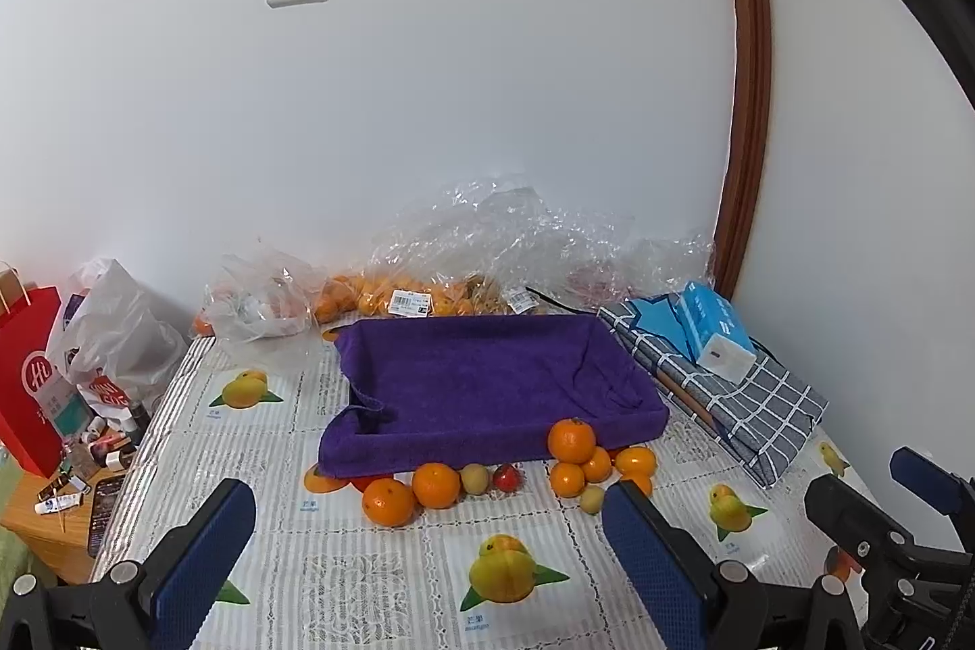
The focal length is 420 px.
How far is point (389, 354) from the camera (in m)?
0.504
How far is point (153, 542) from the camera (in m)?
0.281
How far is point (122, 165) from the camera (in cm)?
48.6
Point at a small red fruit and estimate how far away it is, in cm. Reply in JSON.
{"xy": [505, 479], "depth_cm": 34.6}
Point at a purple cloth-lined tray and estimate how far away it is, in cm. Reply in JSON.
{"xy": [457, 390], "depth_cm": 45.9}
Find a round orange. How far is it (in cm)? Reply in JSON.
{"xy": [569, 442], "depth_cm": 33.6}
